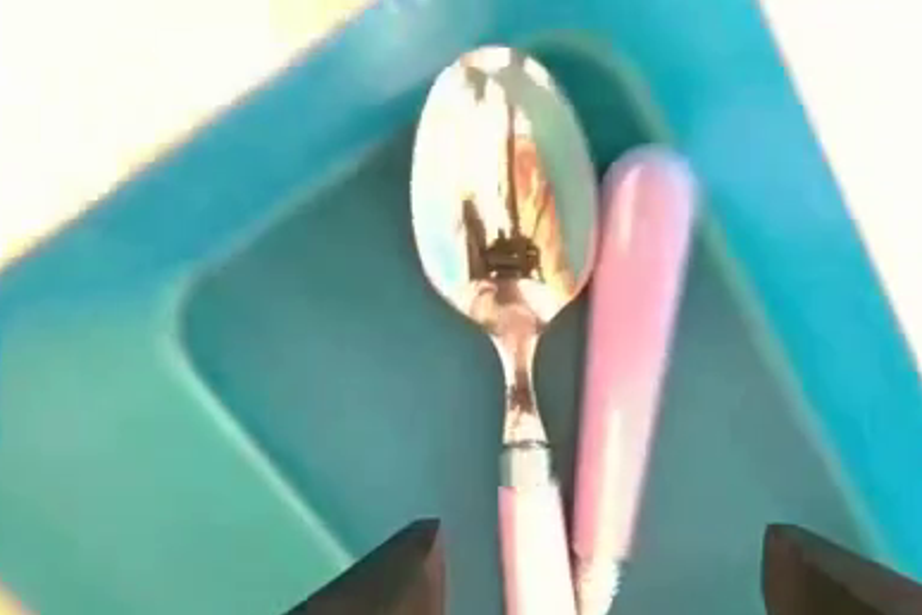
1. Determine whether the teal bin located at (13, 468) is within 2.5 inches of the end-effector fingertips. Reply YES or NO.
NO
